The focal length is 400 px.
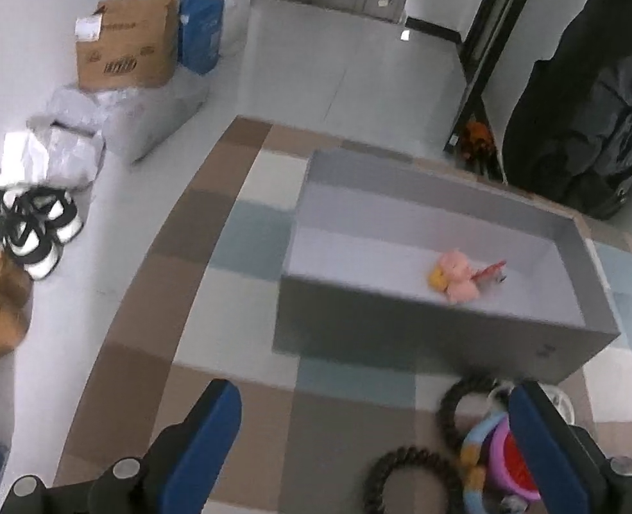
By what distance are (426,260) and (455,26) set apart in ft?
7.95

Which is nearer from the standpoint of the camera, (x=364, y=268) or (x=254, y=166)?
(x=364, y=268)

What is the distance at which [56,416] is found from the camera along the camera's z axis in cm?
51.4

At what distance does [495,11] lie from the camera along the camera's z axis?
1641 mm

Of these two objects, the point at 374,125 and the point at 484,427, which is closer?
the point at 484,427

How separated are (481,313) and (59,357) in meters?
0.69

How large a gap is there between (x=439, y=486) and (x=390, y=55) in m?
1.92

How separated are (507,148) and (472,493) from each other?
62.3 cm

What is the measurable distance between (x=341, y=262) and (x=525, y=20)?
1243mm

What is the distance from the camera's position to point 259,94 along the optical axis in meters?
1.23

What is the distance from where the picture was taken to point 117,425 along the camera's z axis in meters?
0.16

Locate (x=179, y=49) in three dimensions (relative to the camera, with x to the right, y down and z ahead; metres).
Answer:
(-0.442, -0.641, 1.058)

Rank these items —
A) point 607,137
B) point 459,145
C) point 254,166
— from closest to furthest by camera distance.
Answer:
point 254,166 < point 607,137 < point 459,145

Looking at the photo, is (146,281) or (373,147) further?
(373,147)

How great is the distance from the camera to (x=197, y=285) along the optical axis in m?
0.22

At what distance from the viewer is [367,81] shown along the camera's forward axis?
1.44m

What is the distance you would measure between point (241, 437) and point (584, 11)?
704 millimetres

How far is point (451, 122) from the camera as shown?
1340 mm

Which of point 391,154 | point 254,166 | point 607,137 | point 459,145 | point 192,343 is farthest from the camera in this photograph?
point 459,145

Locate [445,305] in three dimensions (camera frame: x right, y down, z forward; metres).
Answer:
(0.054, 0.020, 0.158)

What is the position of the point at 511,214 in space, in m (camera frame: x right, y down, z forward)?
(0.125, -0.030, 0.234)

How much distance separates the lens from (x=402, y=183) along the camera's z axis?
23.0 centimetres

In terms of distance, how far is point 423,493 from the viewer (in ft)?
0.52
